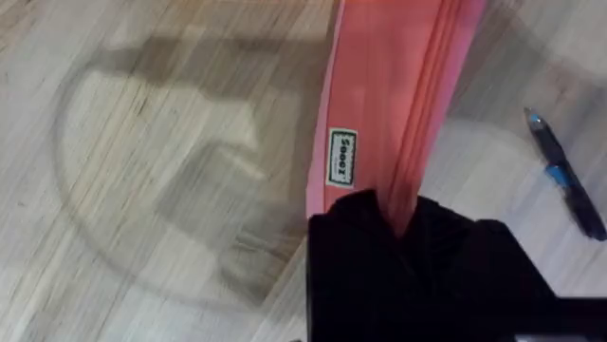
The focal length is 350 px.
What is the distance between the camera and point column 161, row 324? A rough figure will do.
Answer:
~0.26 m
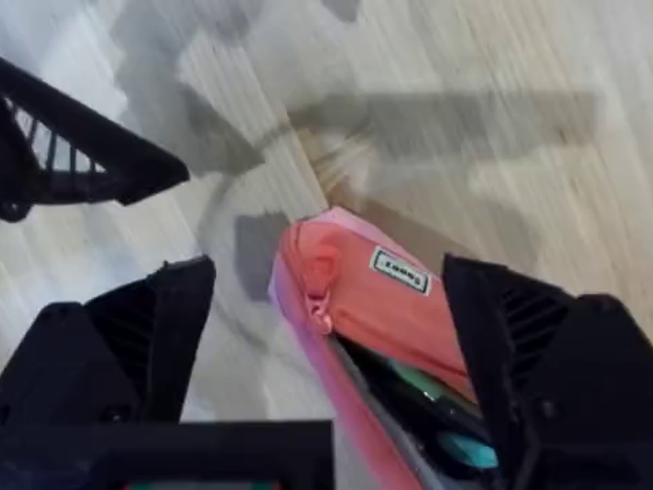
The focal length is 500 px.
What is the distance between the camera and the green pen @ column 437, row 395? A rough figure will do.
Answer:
~0.30 m
